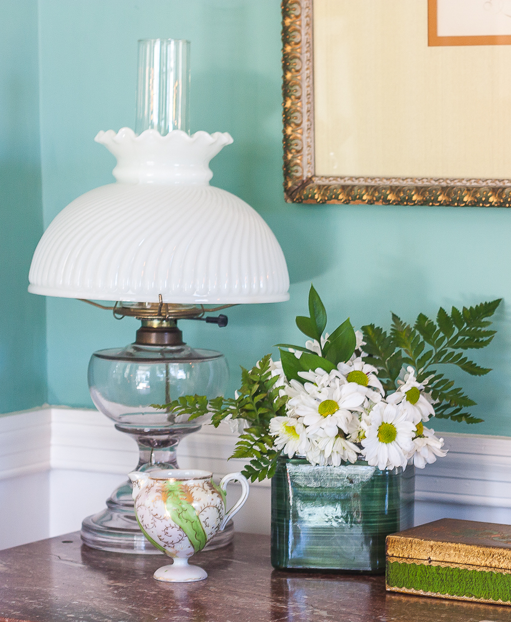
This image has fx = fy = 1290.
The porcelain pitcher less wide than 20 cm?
yes

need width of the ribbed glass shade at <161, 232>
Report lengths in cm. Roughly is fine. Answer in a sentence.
My estimate is 21 cm.

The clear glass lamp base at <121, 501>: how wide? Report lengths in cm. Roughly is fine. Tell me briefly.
15 cm

